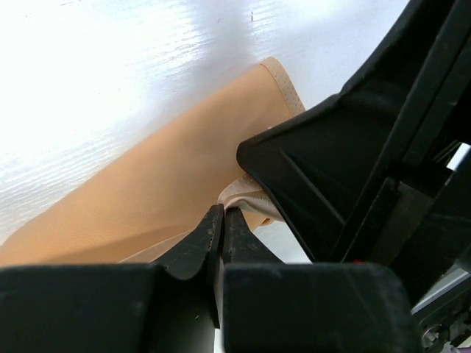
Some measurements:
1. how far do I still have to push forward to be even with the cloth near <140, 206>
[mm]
Something like 14 millimetres.
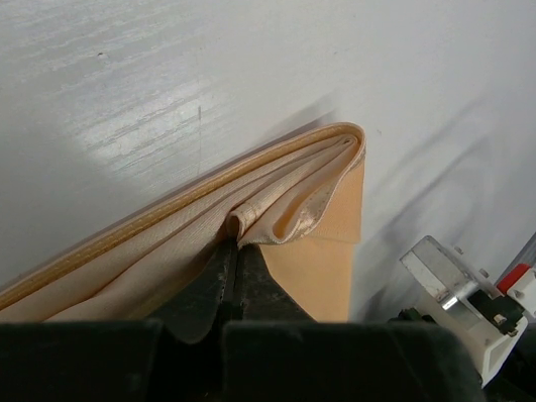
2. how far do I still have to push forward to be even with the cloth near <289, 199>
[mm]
Something like 13 millimetres.
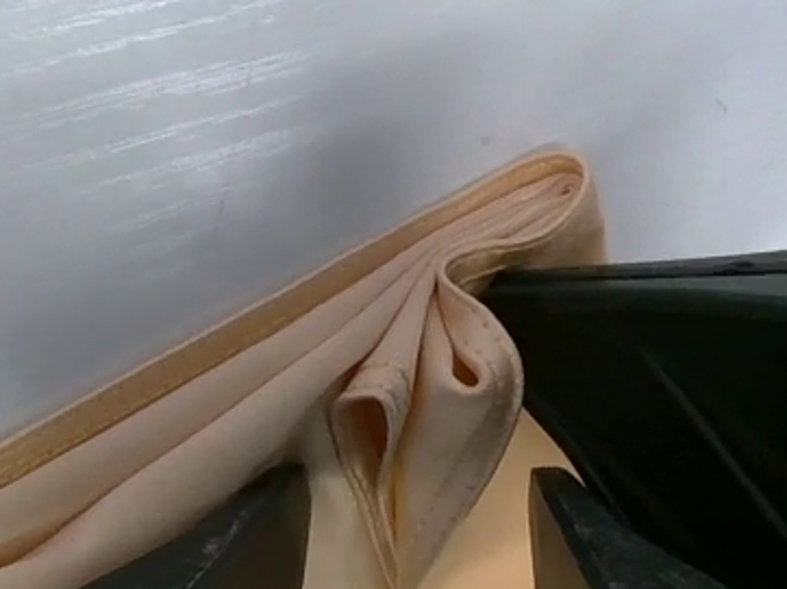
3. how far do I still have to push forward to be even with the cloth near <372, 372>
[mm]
Something like 7 millimetres.
